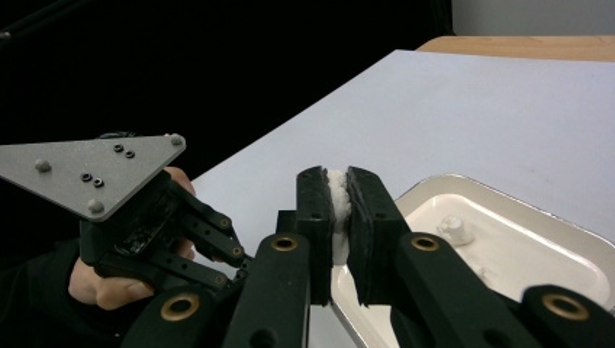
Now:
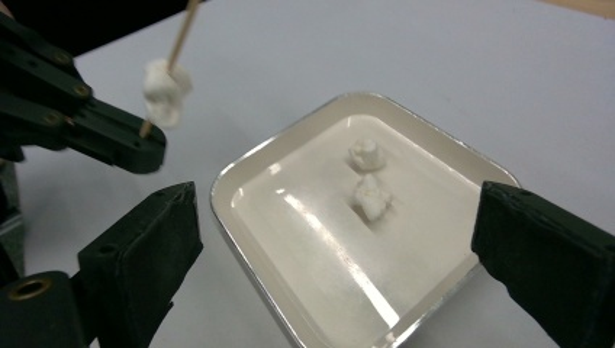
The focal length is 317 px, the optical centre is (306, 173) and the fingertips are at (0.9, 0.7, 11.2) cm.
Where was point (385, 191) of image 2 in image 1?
[477, 264]
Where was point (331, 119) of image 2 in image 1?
[417, 201]
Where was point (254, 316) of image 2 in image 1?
out of view
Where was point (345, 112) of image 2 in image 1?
[430, 193]
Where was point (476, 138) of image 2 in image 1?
[568, 206]
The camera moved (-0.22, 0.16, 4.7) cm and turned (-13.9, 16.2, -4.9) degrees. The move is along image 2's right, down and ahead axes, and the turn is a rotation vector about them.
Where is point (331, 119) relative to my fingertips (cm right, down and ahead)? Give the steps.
Match in image 1: (417, 201)
Lens distortion: small
Without the rotation = (417, 201) rotated by (13.9, -16.2, 4.9) degrees = (324, 129)
Parallax in y = 129 - 119 = 10 px
Pixels from centre = 129 - 173 = -44 px
Depth = (focal length · move down - pixels from centre · move ahead) / parallax = (317 · 0.16 - (-44) · 4.7) / 10 = (50.72 - (-206.8)) / 10 = 257.52 / 10 = 25.8 cm
Right of the camera = (x - centre x) · depth / focal length = (331 - 306) · 25.8 / 317 = 2.0 cm
Down from the camera = (y - centre y) · depth / focal length = (119 - 173) · 25.8 / 317 = -4.4 cm
From the fingertips = (right, down, depth) - fingertips = (2.0, -4.4, 25.8) - (0.9, 0.7, 11.2) = (1.1, -5.1, 14.6) cm
Between the fingers? no
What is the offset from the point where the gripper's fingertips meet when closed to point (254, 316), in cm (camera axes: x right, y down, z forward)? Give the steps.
Match in image 1: out of view, so can't triangulate
Depth ≈ 17.3 cm
Right of the camera = (x - centre x) · depth / focal length = (254 - 306) · 17.3 / 317 = -2.8 cm
Down from the camera = (y - centre y) · depth / focal length = (316 - 173) · 17.3 / 317 = 7.8 cm
From the fingertips = (right, down, depth) - fingertips = (-2.8, 7.8, 17.3) - (0.9, 0.7, 11.2) = (-3.7, 7.1, 6.1) cm
Between the fingers? no
